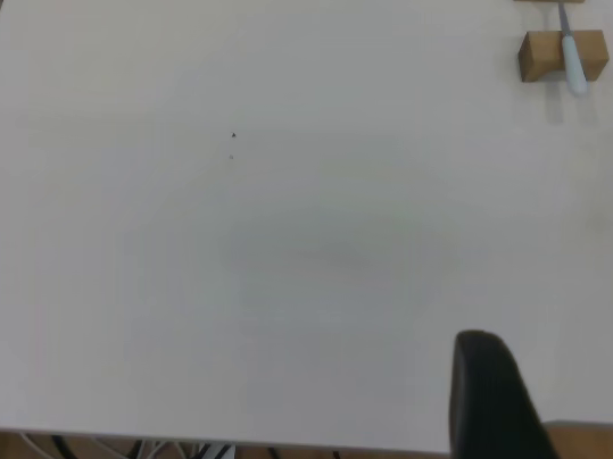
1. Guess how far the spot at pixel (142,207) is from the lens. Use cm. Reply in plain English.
The photo places the spot at pixel (142,207) at a depth of 54.1 centimeters.
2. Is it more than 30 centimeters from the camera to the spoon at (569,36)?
Yes.
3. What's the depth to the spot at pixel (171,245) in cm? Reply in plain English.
From where the picture was taken, the spot at pixel (171,245) is about 52.6 centimeters away.
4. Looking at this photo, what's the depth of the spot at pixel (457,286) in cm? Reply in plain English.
The camera's distance to the spot at pixel (457,286) comes out to 50.3 centimeters.
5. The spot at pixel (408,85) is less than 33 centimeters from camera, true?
No.
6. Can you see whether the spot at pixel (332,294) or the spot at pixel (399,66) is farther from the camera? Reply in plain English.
Given the spot at pixel (332,294) and the spot at pixel (399,66), the farther one from the lens is the spot at pixel (399,66).
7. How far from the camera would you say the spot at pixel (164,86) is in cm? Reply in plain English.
From the viewpoint of this photo, the spot at pixel (164,86) is 58.7 centimeters away.
